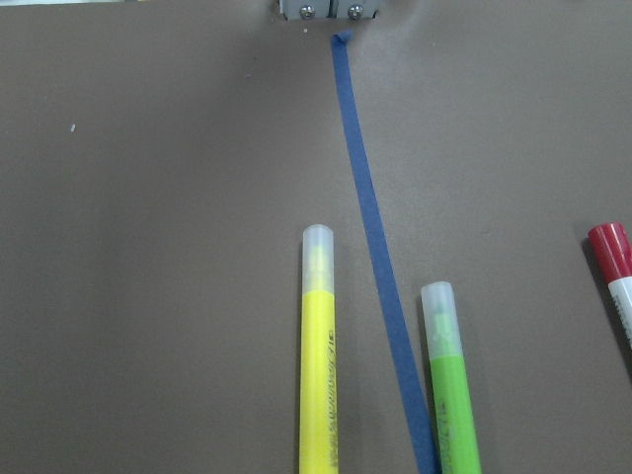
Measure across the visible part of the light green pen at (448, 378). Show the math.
True span: about 1.5 cm
Endpoints: (432, 381), (466, 376)
Span in the image = sqrt((466 - 432)^2 + (381 - 376)^2) = 34 px
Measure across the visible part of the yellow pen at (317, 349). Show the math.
True span: about 1.5 cm
Endpoints: (301, 349), (335, 349)
Span in the image = 335 - 301 = 34 px
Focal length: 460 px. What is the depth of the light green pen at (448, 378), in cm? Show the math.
Depth = focal length * true span / span in the image = 460 * 1.5 / 34 = 20.3 cm
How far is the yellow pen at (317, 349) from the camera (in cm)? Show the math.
Depth = focal length * true span / span in the image = 460 * 1.5 / 34 = 20.3 cm
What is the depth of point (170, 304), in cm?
21.9
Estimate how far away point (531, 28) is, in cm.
33.6
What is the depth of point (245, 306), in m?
0.222
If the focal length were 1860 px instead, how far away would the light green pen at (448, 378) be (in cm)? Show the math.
Depth = focal length * true span / span in the image = 1860 * 1.5 / 34 = 82.1 cm
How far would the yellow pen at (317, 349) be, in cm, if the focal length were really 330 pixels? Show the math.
Depth = focal length * true span / span in the image = 330 * 1.5 / 34 = 14.6 cm
